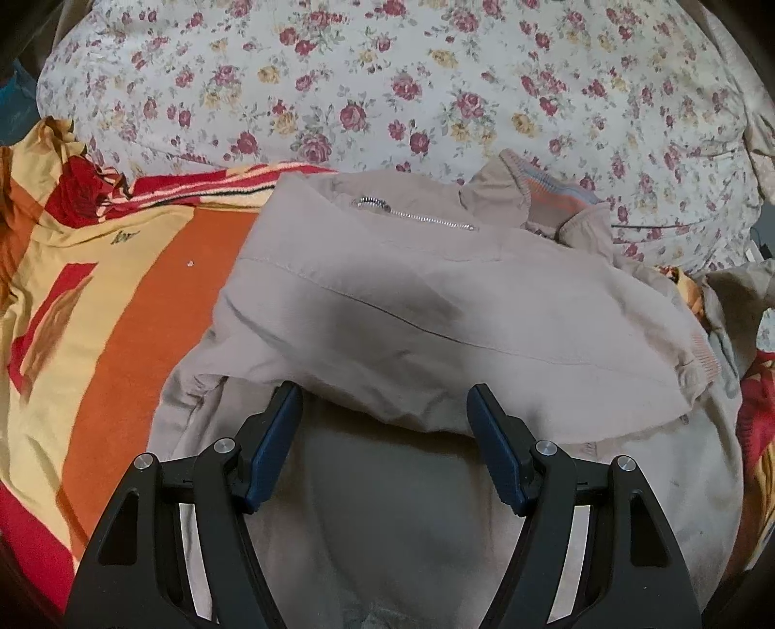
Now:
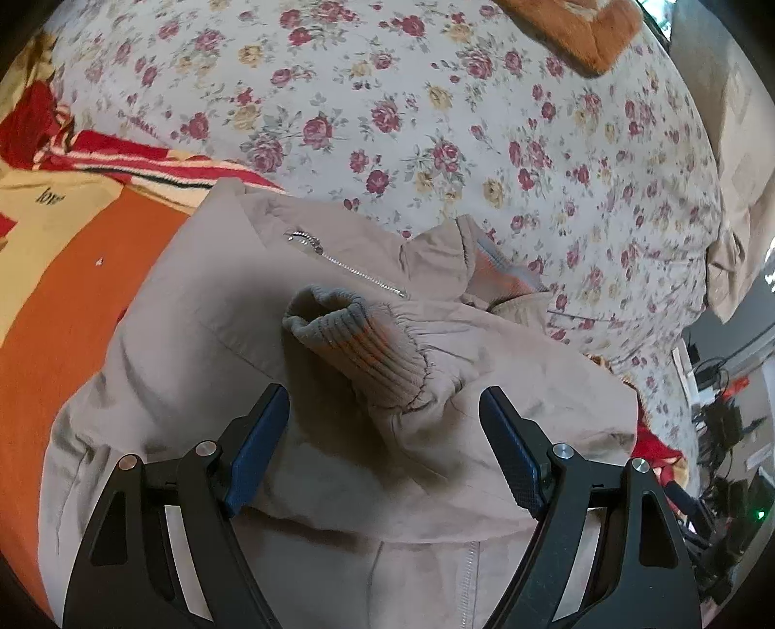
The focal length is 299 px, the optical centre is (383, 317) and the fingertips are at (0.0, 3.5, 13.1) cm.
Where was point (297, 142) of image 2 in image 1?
[338, 129]
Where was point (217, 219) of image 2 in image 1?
[289, 203]
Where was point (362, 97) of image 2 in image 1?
[378, 78]
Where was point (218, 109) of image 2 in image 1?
[259, 124]
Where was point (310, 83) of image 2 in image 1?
[330, 80]
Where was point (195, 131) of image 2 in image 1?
[246, 148]
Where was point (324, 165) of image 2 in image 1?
[369, 141]
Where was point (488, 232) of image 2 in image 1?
[532, 161]
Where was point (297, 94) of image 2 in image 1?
[323, 92]
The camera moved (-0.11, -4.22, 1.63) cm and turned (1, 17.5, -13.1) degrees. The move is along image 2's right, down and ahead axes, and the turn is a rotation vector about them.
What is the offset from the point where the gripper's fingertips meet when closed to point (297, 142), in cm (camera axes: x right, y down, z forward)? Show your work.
In image 1: (338, 129)
Lens distortion: too large to triangulate
Depth by eye ≈ 21.1 cm
Right of the camera ≈ -7.2 cm
Down from the camera ≈ -14.7 cm
Offset = (right, down, depth) - fingertips = (-7.2, -14.7, 21.1) - (0.0, 3.5, 13.1) = (-7.2, -18.2, 8.0) cm
Is that point where the fingertips would close? no
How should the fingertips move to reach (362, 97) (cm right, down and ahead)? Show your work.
In image 1: (378, 78)
Lens distortion: too large to triangulate
Depth by eye ≈ 20.2 cm
Right of the camera ≈ -1.8 cm
Down from the camera ≈ -18.6 cm
Offset = (right, down, depth) - fingertips = (-1.8, -18.6, 20.2) - (0.0, 3.5, 13.1) = (-1.8, -22.1, 7.1) cm
Is that point where the fingertips would close? no
